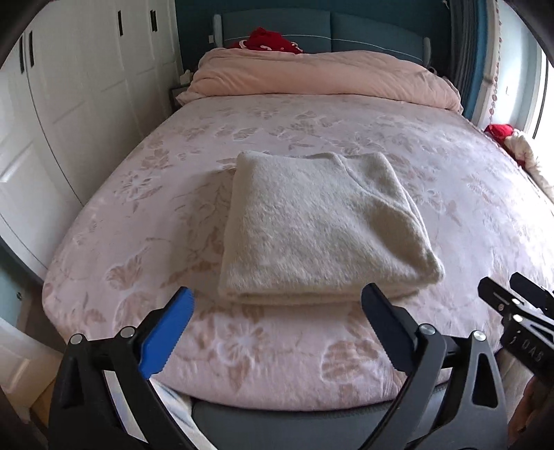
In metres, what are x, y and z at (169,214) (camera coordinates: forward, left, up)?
(0.321, 0.175, 0.019)

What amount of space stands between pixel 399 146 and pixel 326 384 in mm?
574

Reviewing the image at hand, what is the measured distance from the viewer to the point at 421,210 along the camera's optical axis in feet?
1.042

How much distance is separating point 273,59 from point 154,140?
29.21 inches

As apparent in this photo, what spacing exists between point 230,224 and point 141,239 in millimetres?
168

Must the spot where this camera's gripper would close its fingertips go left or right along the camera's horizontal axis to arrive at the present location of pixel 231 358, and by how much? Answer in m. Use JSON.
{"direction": "left", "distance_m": 0.045}

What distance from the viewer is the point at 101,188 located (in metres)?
0.394

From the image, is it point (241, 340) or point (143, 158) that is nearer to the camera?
point (241, 340)

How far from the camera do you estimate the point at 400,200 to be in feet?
0.772

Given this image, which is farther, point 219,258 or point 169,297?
point 219,258

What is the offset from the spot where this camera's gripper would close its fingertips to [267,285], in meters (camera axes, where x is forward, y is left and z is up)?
(0.065, 0.008, -0.022)

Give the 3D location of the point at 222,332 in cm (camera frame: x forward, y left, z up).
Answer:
(20.2, 5.6, -11.3)

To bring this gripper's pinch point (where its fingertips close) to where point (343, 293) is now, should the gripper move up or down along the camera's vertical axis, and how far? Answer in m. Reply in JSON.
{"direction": "down", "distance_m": 0.033}

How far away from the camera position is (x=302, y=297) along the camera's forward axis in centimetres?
21.1

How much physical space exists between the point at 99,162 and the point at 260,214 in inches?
47.79

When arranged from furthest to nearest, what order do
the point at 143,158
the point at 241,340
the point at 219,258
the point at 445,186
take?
1. the point at 143,158
2. the point at 445,186
3. the point at 219,258
4. the point at 241,340

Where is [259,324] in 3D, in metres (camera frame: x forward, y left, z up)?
(0.208, 0.017, -0.104)

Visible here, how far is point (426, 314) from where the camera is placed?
7.73 inches

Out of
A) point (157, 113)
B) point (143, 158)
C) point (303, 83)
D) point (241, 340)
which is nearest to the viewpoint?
point (241, 340)

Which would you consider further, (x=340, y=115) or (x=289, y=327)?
(x=340, y=115)

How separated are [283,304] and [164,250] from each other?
182 mm

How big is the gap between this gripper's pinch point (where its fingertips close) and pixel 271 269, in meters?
0.069

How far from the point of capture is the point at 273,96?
2.642 ft

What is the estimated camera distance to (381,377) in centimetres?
16.4

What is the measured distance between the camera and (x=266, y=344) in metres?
0.194

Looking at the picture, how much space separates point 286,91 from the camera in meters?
0.827

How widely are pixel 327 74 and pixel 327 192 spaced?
88.5 cm
